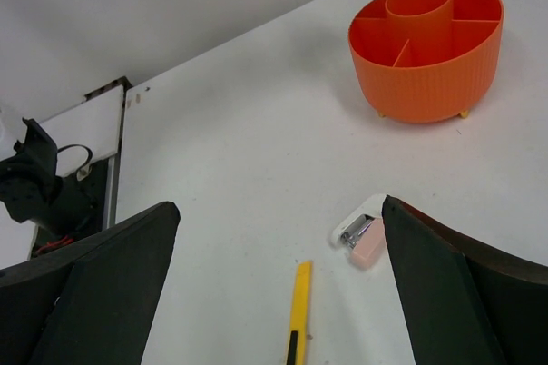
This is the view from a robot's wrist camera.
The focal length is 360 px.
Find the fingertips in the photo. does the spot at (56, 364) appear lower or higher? Lower
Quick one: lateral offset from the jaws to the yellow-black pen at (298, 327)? 1.0 cm to the right
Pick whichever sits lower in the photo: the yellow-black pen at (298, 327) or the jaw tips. The yellow-black pen at (298, 327)
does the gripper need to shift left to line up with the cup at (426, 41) No
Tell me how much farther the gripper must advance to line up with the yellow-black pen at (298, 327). 0.6 cm
